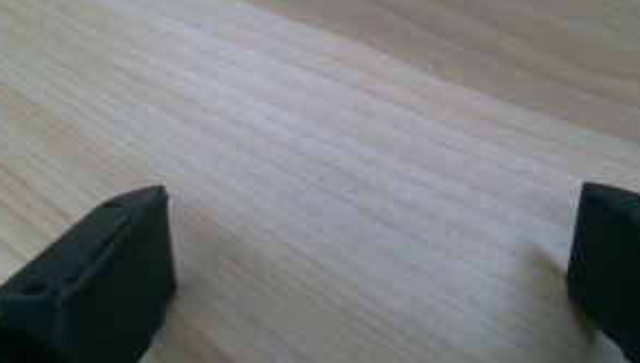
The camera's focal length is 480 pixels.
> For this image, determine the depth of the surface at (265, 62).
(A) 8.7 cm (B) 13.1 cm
(B) 13.1 cm
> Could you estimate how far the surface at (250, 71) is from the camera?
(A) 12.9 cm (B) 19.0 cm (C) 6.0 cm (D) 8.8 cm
(A) 12.9 cm
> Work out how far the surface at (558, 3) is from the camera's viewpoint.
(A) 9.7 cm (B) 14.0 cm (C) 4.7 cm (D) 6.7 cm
(B) 14.0 cm
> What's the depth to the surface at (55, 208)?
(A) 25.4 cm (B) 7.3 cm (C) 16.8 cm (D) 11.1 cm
(D) 11.1 cm
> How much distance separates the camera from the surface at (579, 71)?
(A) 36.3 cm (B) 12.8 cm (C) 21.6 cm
(B) 12.8 cm
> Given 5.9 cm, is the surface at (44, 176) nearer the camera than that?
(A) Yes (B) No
(B) No
